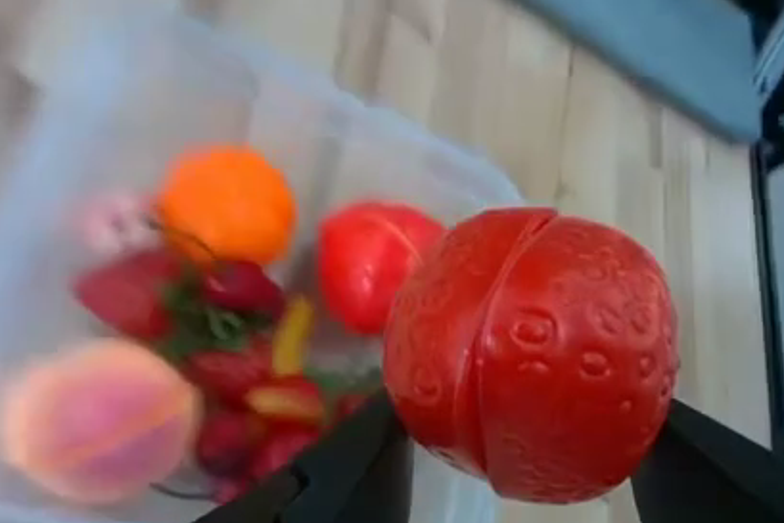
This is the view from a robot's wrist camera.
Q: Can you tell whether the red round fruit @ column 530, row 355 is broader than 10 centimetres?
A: no
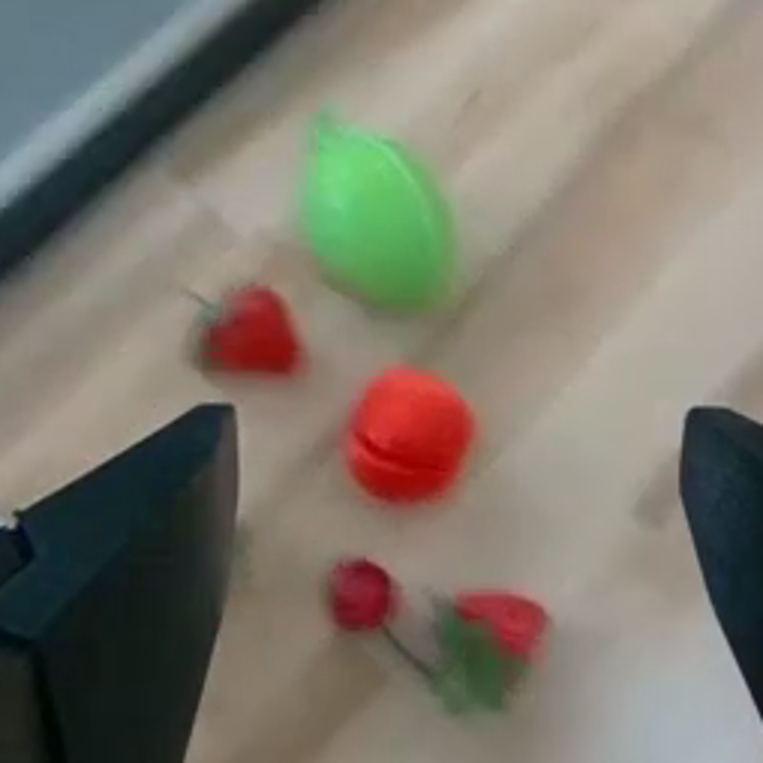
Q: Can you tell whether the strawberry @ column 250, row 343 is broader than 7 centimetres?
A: no
